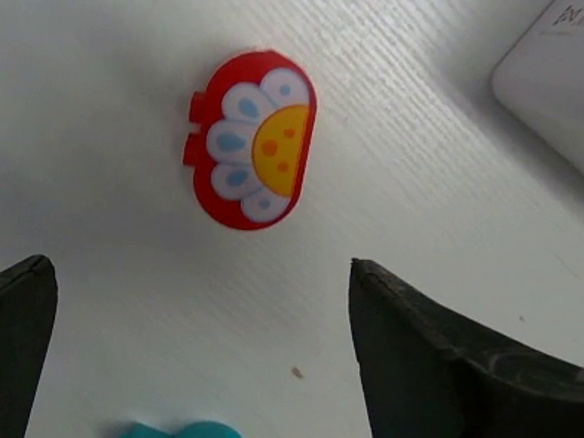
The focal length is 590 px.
From the lens, point 520,149 is about 24.6 centimetres away.
The distance separating point 520,149 and point 253,12 is roughly 12.1 centimetres.
The depth offset of point 253,12 relative to point 577,371 is 13.5 centimetres.
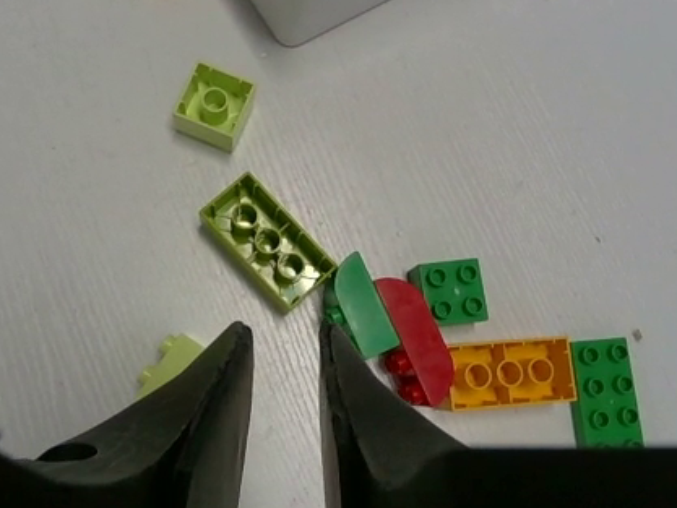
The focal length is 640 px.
From the lens, point 213,46 is about 34.3 centimetres away.
The distance separating point 482,427 and point 10,437 is roughly 22.8 centimetres.
The depth offset of point 208,86 relative to point 624,495 is 29.4 centimetres.
